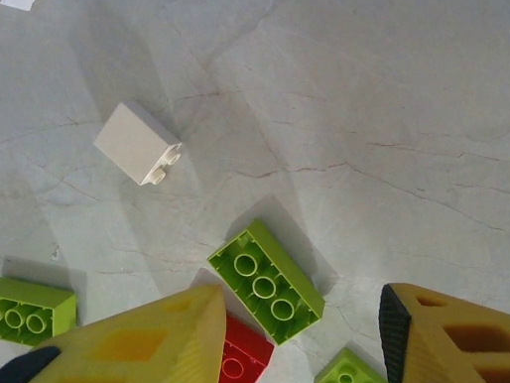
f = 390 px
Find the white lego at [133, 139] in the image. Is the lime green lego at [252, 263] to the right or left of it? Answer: Right.
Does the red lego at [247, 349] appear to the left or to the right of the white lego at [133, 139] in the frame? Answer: Right.
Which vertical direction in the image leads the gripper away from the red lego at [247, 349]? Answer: Up.
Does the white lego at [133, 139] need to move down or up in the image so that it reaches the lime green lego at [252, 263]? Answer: Down.
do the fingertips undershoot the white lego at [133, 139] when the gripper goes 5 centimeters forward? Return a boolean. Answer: True
